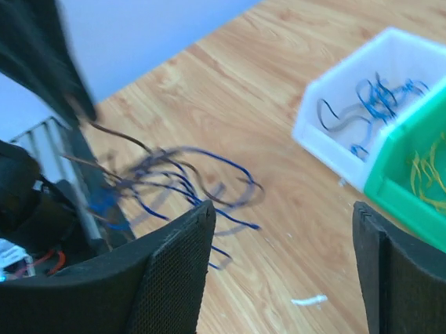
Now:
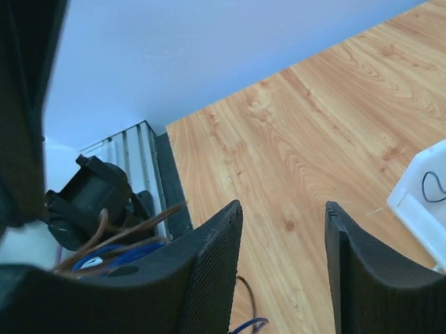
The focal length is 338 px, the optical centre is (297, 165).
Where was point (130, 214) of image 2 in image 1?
[47, 198]
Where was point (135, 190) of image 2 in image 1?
[50, 179]
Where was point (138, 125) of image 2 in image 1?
[45, 123]
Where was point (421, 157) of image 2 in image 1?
[311, 87]
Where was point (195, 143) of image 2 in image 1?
[109, 127]
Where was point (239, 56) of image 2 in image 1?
[141, 38]
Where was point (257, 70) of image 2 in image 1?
[163, 50]
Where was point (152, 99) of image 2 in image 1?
hidden
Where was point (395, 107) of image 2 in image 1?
[295, 61]
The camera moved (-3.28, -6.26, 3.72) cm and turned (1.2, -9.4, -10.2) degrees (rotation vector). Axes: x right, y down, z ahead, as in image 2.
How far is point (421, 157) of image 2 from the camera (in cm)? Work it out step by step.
Same point in image 1: (311, 87)
Lens distortion: small
Corrected for the turn = (311, 87) rotated by (-1.2, 9.4, 10.2) degrees = (380, 101)
Shift in y = 101 - 157 = -56 px
Pixels from centre = 101 - 165 = -64 px
Depth = (focal length × move down - pixels from centre × move ahead) / shift = (338 × (-6.26) - (-64) × 3.72) / (-56) = (-2115.88 - (-238.08)) / (-56) = -1877.8 / (-56) = 33.5 cm
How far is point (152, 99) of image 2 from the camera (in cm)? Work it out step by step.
Same point in image 1: hidden, so can't triangulate
Depth by eye ≈ 65.2 cm
